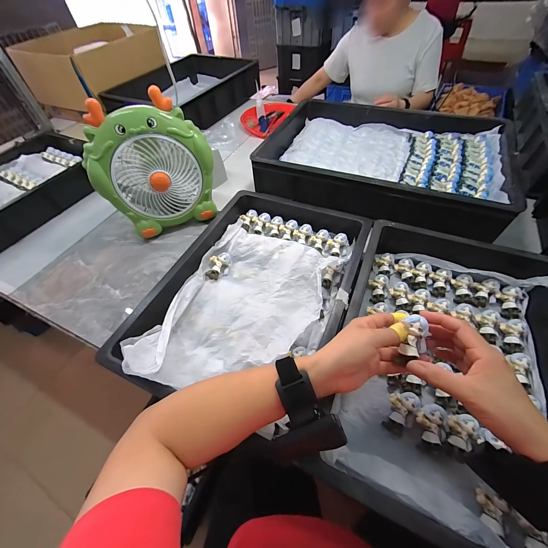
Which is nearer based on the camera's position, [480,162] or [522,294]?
[522,294]

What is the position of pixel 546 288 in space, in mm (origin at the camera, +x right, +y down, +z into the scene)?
(442, 25, 404)

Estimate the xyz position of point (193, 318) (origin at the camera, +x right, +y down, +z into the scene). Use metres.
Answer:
(-0.147, 0.082, 0.444)

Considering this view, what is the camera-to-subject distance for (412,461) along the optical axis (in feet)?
1.072

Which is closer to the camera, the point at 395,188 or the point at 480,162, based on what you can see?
the point at 395,188

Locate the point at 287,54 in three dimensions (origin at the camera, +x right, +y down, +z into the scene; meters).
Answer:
(0.099, -1.660, 1.906)

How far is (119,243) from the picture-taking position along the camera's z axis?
62.0 cm

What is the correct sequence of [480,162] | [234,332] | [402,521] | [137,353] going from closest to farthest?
[402,521] < [137,353] < [234,332] < [480,162]

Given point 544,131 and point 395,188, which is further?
point 544,131

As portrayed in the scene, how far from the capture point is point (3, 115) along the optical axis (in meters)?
1.857

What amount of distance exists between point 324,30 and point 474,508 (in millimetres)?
2337

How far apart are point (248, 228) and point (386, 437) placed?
46.0 centimetres

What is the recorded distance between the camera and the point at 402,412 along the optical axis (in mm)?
344

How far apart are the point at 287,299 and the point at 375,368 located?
181 millimetres

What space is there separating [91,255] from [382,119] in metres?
0.878

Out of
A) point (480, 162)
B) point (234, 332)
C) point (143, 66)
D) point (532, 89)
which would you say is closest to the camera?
point (234, 332)

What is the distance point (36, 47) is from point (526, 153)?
5.897 feet

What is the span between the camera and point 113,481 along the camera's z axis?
0.209 meters

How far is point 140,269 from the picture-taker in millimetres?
557

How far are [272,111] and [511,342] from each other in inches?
41.00

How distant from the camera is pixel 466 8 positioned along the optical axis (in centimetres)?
184.0

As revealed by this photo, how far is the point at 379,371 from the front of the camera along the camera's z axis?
30.1cm

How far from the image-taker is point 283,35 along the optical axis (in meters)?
1.816
